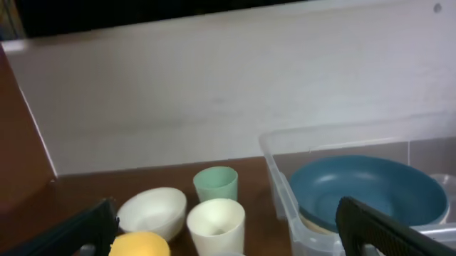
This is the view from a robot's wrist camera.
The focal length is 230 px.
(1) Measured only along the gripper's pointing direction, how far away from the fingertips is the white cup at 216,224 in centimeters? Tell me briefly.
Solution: 17.8 cm forward.
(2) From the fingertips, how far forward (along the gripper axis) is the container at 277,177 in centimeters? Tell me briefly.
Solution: About 16.8 cm, forward only.
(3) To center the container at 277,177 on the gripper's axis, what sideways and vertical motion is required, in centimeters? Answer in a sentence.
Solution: The gripper should go 6.2 cm right and 11.5 cm down.
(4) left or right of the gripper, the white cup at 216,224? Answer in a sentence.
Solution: I'd say left.
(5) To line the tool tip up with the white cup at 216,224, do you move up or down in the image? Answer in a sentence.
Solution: Move down in the image.
